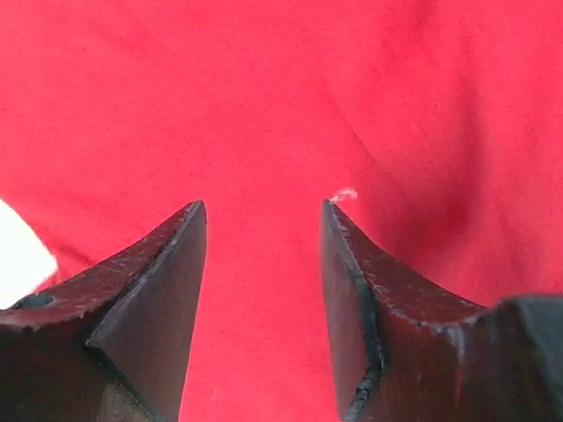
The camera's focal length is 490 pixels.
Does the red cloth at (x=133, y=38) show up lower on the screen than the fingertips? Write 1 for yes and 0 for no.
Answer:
0.
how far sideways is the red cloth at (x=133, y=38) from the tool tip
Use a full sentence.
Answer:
The lateral shift required before the jaws line up with the red cloth is 2.6 in to the left.
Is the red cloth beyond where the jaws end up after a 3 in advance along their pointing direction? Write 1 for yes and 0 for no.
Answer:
1
